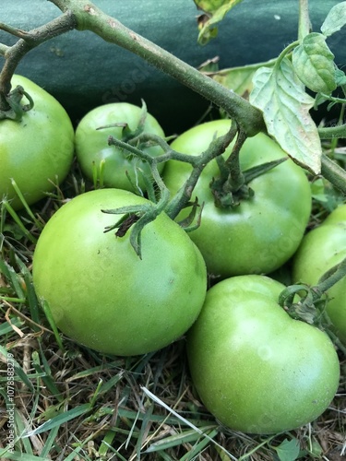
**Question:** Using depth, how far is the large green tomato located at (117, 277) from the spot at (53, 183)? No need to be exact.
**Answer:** 99 millimeters

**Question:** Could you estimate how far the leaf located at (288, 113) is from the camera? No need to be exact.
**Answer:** 349 millimeters

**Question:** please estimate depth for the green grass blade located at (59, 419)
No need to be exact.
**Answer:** 383 millimeters

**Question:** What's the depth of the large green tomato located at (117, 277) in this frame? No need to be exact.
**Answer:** 344 millimeters

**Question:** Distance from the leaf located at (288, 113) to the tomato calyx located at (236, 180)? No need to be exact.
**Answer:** 59 millimeters

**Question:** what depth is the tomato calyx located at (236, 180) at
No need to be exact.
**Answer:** 400 millimeters

